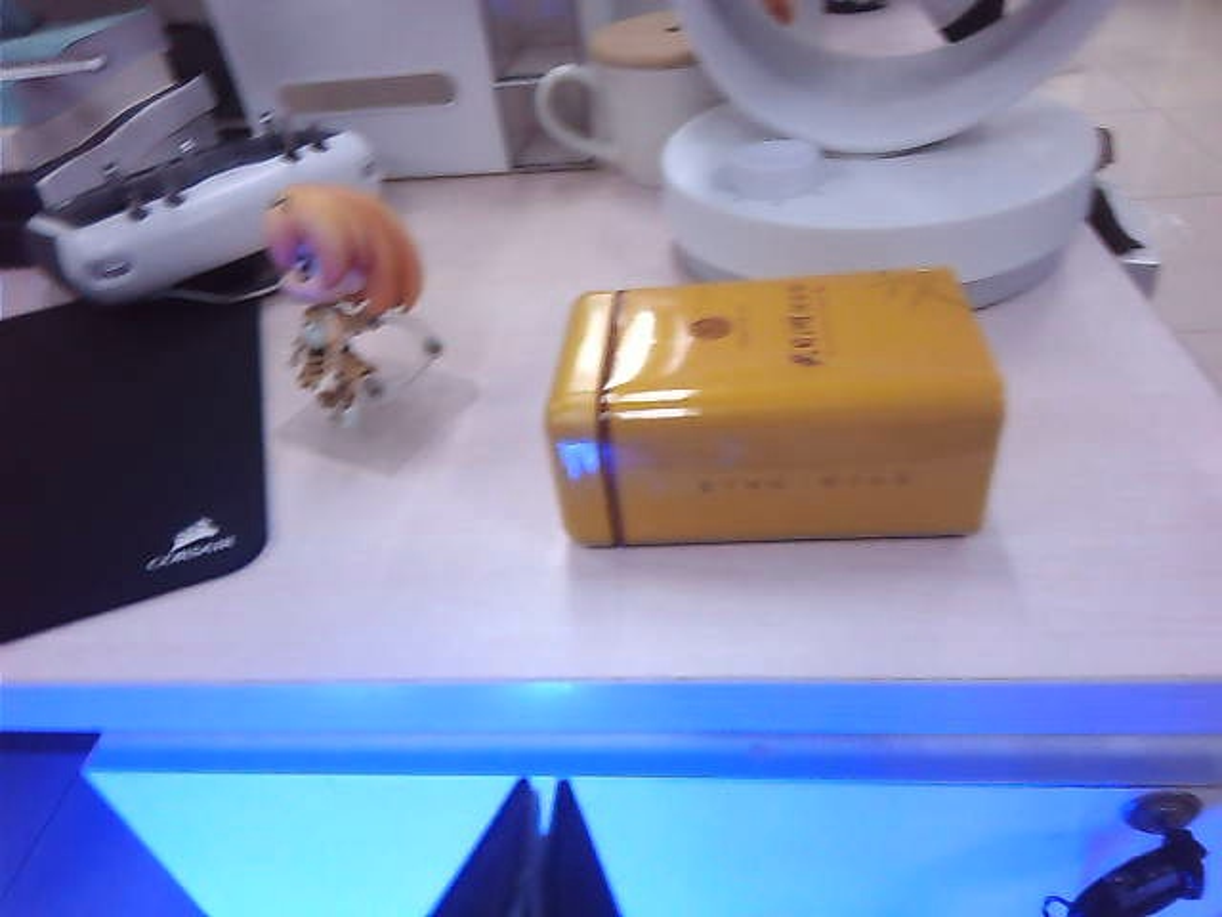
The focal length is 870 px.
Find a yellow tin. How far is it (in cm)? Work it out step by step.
Location: (774, 405)
Endpoints: (544, 418), (1002, 400)
Size in pixels = √((1002 − 544)² + (418 − 400)²) = 458 px
Physical size ≈ 13.2 cm
Distance from the camera = focal length × physical size / size in pixels = 870 × 13.2 / 458 = 25.1 cm
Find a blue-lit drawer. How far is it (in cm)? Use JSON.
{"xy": [764, 824], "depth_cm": 30.5}
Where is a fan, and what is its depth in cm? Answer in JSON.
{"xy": [879, 182], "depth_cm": 38.6}
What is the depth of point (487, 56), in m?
0.540
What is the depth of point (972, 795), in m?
0.286
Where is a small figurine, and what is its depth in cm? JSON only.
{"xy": [340, 287], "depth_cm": 32.0}
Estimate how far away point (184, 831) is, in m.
0.336
